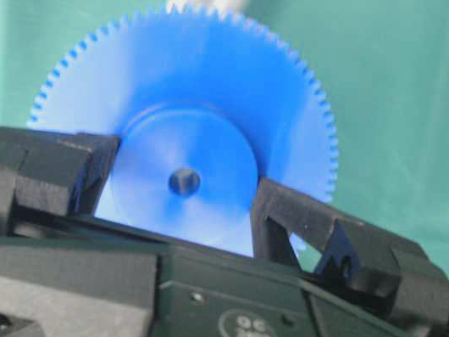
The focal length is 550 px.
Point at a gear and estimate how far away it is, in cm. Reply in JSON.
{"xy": [215, 108], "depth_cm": 17.5}
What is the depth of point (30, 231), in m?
0.118
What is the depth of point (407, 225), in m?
0.327
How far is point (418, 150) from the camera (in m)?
0.317
